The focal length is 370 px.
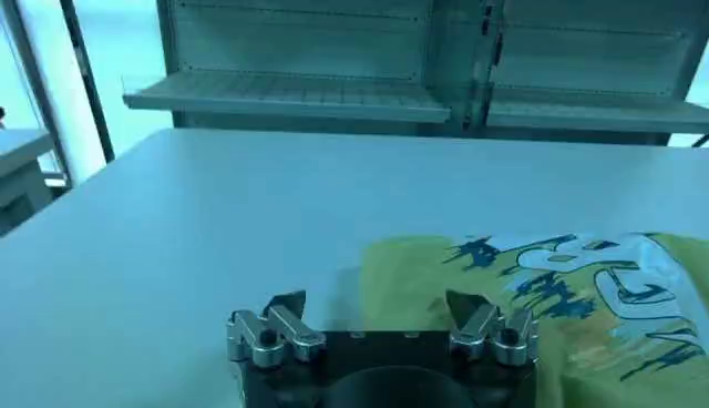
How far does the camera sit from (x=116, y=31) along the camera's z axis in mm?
1372

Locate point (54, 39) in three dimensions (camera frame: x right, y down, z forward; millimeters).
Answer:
(-1195, -672, 1443)

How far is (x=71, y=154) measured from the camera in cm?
162.5

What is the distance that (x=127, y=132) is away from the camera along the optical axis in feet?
4.984

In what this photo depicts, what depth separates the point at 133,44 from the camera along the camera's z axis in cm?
139.0

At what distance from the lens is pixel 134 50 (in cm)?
139.7

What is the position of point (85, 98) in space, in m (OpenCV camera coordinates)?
(-1.136, -0.465, 1.526)

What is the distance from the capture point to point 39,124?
1553 mm

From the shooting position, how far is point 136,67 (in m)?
1.427

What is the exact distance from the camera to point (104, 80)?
1457mm

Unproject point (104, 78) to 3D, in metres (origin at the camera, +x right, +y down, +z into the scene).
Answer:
(-1.005, -0.522, 1.452)

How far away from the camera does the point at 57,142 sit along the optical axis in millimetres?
1587

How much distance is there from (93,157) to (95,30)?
1.802ft
